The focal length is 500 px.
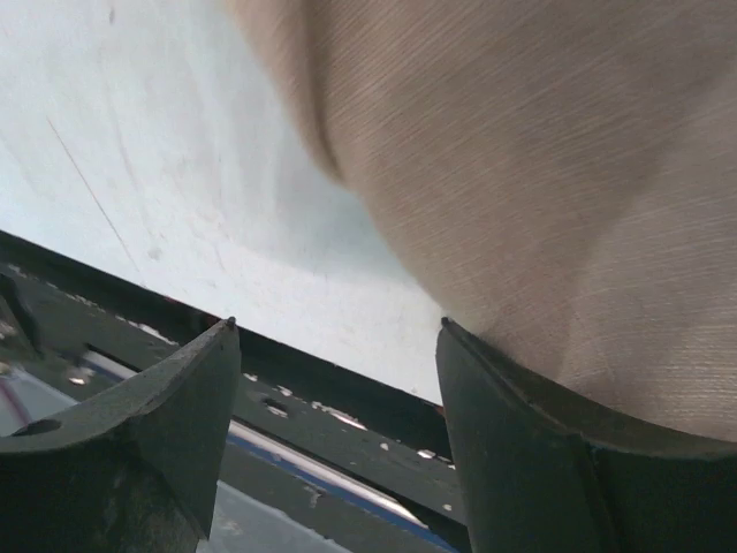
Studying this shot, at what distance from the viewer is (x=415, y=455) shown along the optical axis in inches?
7.71

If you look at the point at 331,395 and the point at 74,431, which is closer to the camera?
the point at 74,431

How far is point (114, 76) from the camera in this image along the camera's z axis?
0.492 ft

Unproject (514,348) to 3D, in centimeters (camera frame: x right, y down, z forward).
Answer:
(3.8, 1.9, 13.1)

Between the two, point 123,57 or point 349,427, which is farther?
point 349,427

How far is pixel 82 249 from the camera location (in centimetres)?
21.9

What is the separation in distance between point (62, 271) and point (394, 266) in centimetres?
19.1

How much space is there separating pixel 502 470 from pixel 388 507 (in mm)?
151

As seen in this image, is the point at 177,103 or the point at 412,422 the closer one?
the point at 177,103

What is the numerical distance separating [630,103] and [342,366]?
127 millimetres

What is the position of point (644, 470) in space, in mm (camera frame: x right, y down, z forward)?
(28, 20, 52)

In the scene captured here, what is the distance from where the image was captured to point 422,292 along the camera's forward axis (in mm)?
148

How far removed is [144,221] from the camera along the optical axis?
0.612 feet

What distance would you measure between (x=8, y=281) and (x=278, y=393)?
0.181m

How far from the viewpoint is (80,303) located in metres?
0.248

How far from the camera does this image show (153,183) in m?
0.172

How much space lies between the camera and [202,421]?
108 mm
